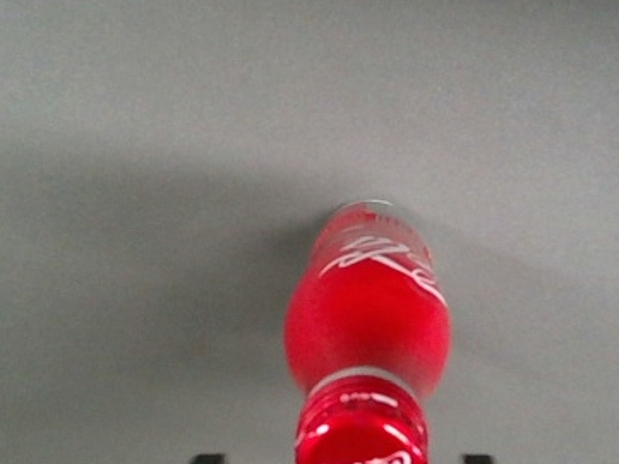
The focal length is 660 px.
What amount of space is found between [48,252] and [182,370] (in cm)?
7.9

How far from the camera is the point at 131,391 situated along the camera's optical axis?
31.7cm

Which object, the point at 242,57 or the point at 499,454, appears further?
the point at 499,454

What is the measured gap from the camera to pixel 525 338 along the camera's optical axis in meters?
0.30

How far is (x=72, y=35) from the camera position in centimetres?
28.5

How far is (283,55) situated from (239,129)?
0.04 meters

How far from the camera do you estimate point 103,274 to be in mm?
306

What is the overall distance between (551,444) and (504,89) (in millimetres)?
170

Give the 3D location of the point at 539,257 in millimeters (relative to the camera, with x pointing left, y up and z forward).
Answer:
(-103, -11, 288)

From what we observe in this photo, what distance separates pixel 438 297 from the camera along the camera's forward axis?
179mm

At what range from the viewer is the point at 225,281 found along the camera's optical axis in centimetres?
30.2

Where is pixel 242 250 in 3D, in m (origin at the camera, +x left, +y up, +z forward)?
(0.029, -0.009, 0.298)

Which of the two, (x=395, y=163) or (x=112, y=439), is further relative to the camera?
(x=112, y=439)

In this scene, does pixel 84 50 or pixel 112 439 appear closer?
pixel 84 50

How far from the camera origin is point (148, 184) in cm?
29.6

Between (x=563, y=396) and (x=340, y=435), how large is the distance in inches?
8.62

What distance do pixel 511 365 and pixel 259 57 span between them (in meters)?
0.18

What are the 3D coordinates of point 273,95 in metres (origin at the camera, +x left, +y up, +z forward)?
(0.015, 0.058, 0.283)

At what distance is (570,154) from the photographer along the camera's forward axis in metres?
0.28

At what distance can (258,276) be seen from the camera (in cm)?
30.0

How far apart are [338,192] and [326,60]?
0.06 meters
